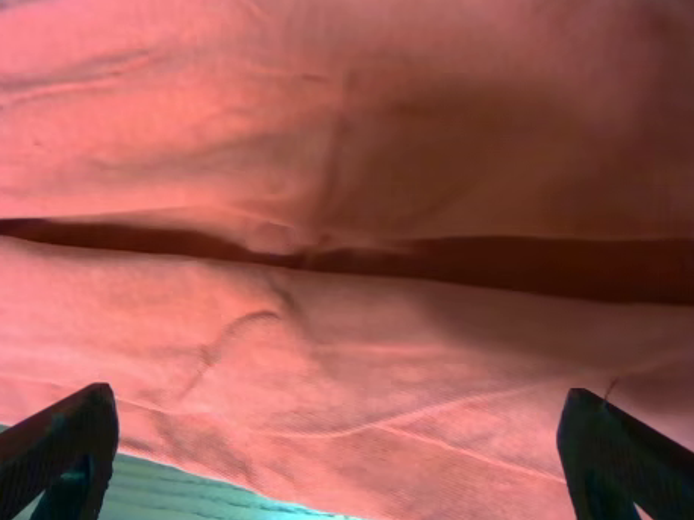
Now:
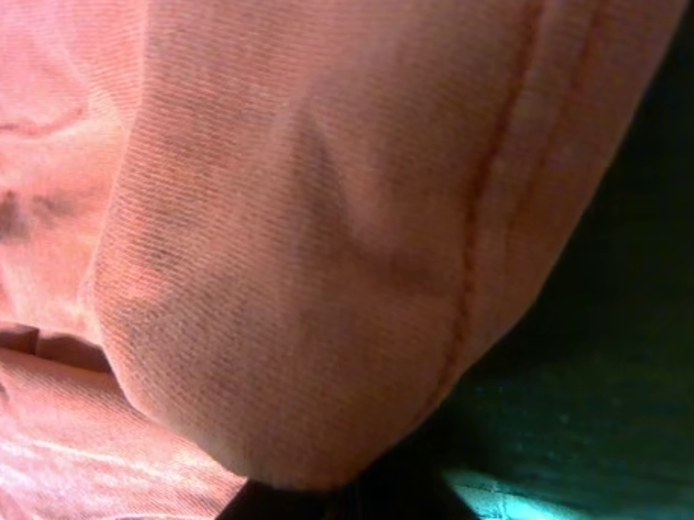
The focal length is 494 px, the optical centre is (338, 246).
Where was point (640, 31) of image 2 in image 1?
out of view
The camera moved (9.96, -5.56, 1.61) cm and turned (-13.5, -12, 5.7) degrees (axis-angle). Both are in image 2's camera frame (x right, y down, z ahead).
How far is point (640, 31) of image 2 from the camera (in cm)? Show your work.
In image 1: out of view, so can't triangulate
Estimated depth: about 5.7 cm
